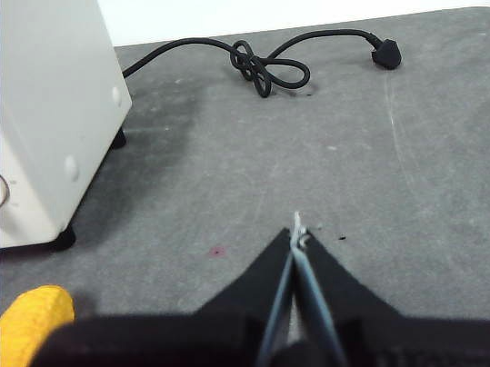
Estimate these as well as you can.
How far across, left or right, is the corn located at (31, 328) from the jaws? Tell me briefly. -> From here, 0.137 m to the left.
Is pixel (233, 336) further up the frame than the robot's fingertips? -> No.
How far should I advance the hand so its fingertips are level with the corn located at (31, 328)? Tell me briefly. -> 0.051 m or so.
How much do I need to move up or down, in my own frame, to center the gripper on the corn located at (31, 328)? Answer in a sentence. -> Moving 0.087 m down aligns it.
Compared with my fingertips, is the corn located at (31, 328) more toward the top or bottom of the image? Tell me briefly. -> The corn located at (31, 328) is nearer the bottom of the image than the fingertips.
